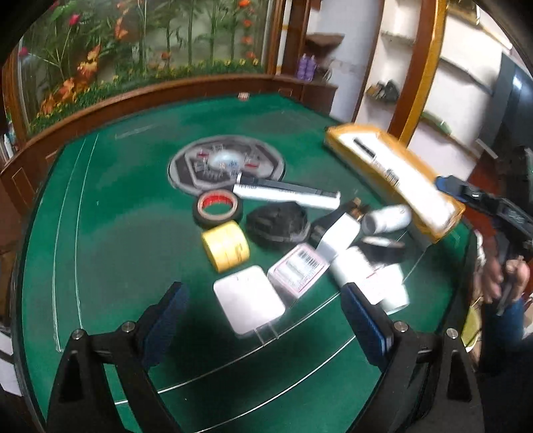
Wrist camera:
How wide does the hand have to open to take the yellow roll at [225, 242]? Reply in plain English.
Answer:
It's about 35 millimeters across.
